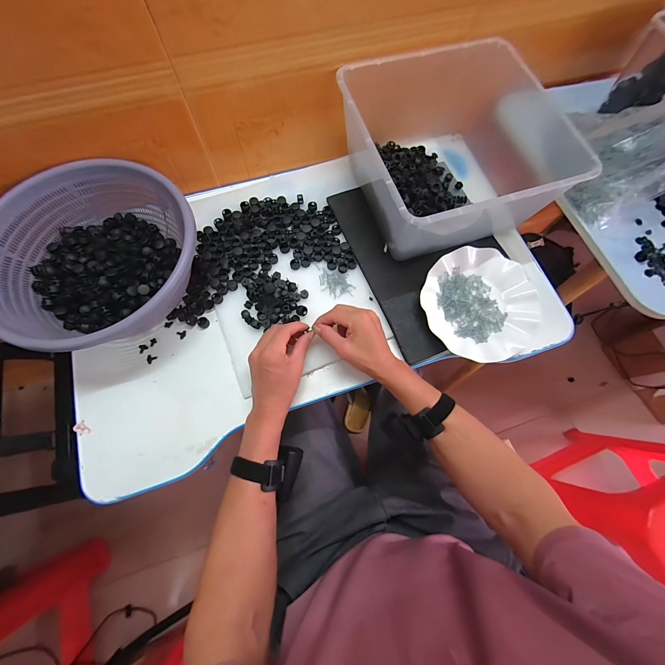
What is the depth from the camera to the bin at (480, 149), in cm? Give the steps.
Opposite edges: (352, 172), (567, 116)
Real size across the line of sight ≈ 37.1 cm
Size in pixels = sqrt((567 - 352)^2 + (172 - 116)^2) = 222 px
Focal length ≈ 300 px
Distance from the camera = focal length * real size / size in pixels = 300 * 37.1 / 222 = 50.1 cm
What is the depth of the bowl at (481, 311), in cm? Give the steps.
Opposite edges: (420, 304), (540, 304)
Real size across the line of sight ≈ 19.1 cm
Size in pixels = 540 - 420 = 120 px
Distance from the camera = focal length * real size / size in pixels = 300 * 19.1 / 120 = 47.8 cm
